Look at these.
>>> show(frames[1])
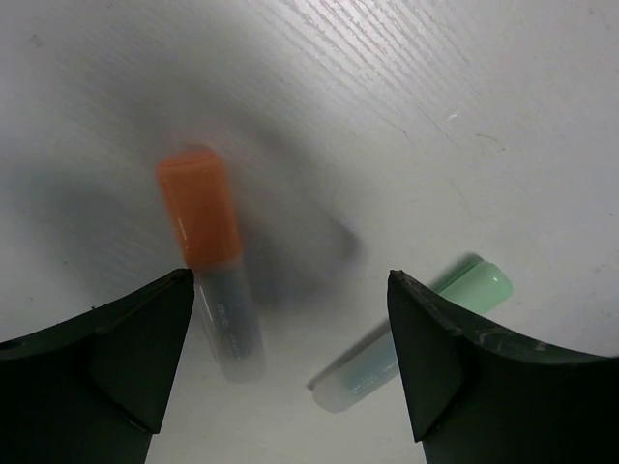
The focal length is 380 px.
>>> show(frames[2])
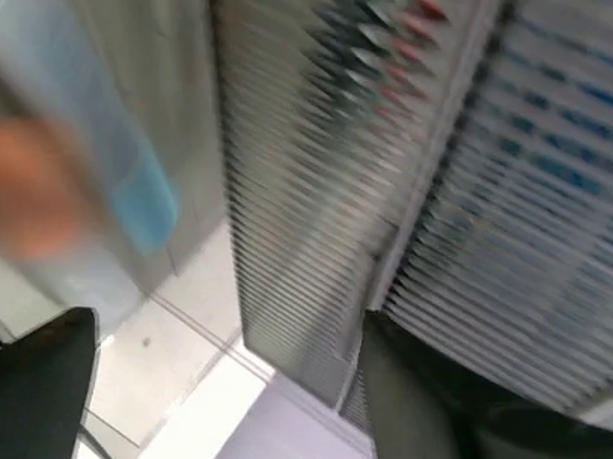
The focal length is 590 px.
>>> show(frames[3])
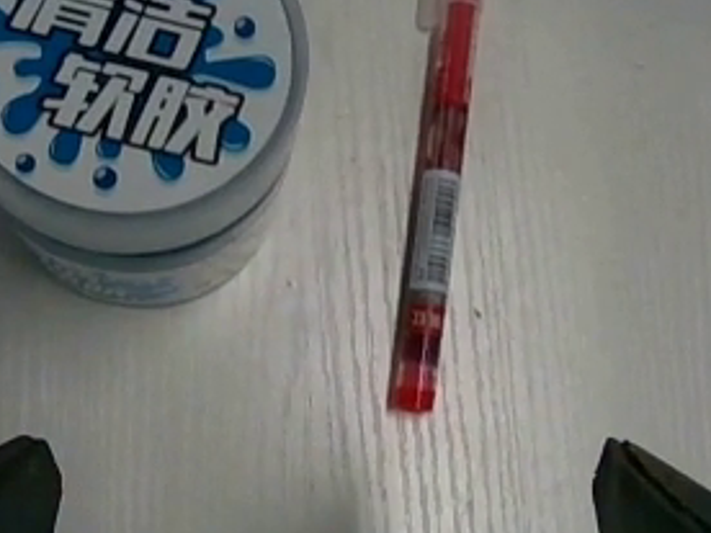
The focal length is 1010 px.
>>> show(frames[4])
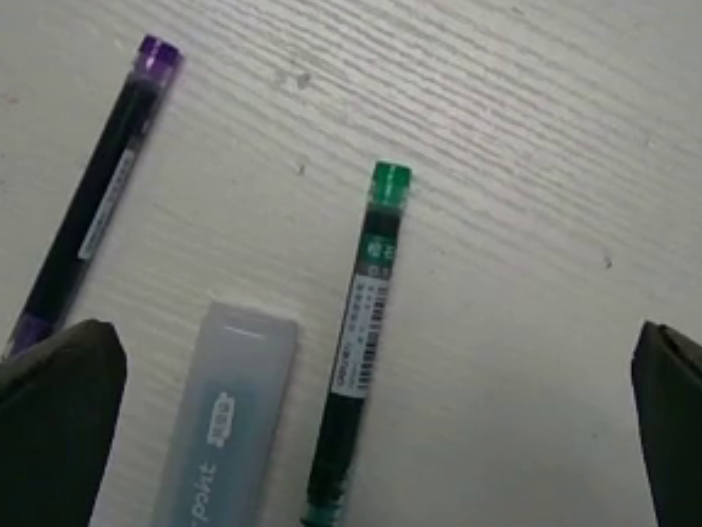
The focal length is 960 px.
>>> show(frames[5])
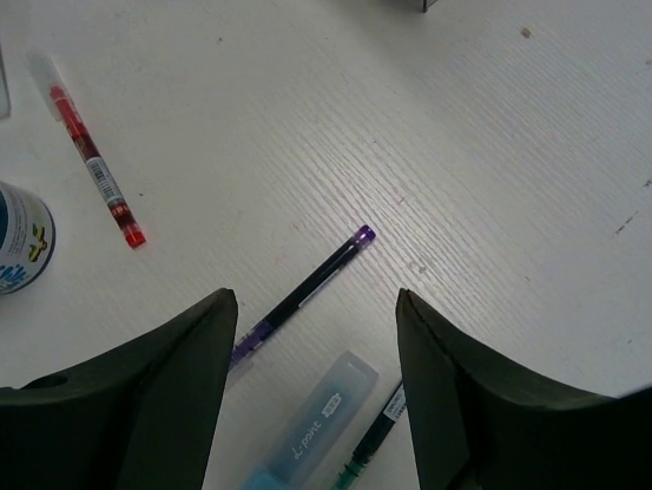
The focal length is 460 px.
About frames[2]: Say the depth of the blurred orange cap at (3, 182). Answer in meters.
0.156 m
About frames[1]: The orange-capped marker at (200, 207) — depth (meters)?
0.140 m
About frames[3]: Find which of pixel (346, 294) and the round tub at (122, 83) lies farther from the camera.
pixel (346, 294)
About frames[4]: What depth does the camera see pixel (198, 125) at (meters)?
0.248 m
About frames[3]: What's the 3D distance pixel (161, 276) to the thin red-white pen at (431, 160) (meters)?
0.078 m
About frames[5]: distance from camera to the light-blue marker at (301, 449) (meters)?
0.233 m
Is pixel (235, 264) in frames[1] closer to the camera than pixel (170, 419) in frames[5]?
no
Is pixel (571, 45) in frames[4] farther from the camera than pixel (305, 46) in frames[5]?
no
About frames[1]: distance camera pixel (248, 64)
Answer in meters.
0.128 m
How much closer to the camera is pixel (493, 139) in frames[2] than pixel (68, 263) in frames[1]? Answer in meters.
0.058 m
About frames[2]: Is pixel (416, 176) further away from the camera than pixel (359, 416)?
no
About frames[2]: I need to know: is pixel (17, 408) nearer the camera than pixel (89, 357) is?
yes
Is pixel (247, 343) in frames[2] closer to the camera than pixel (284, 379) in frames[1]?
no
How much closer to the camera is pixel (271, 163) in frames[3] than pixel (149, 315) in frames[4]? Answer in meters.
0.068 m
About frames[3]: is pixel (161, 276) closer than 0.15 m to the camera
no
